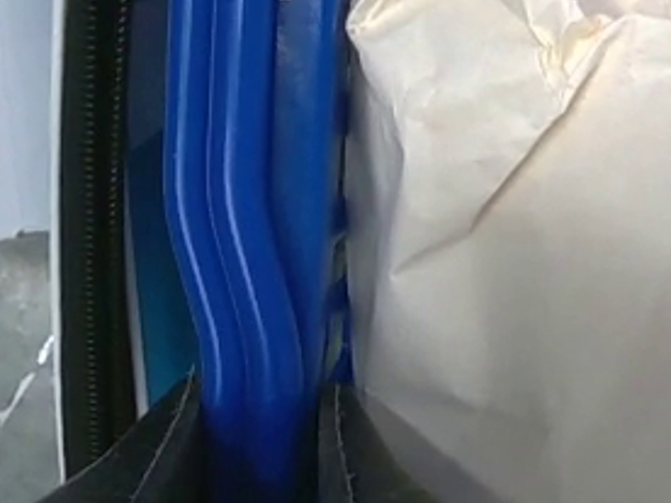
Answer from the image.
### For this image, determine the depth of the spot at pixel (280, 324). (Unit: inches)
4.9 in.

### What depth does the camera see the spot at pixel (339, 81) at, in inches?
Its depth is about 5.1 in.

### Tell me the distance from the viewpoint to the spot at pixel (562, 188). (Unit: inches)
Its depth is about 4.7 in.

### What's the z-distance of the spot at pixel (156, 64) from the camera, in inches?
Roughly 6.8 in from the viewpoint.

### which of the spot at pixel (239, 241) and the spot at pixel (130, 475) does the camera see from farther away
I think the spot at pixel (239, 241).

